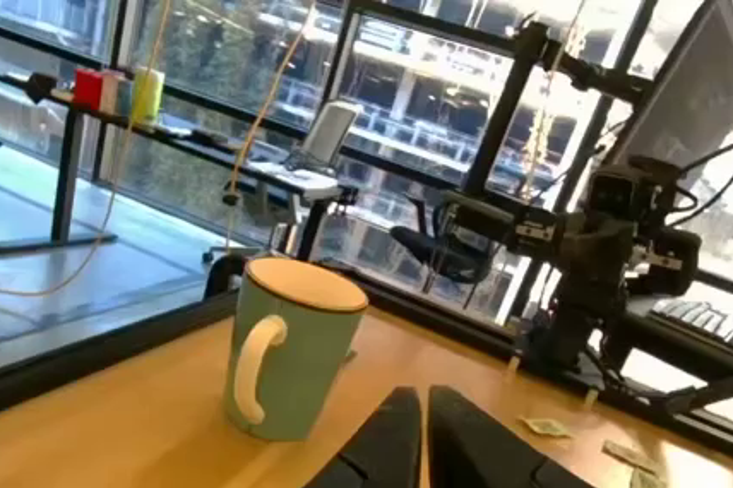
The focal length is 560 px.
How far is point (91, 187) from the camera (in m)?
3.865
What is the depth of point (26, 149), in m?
4.053
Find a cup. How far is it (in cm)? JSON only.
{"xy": [300, 302], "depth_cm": 37.7}
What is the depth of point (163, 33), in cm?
358.1
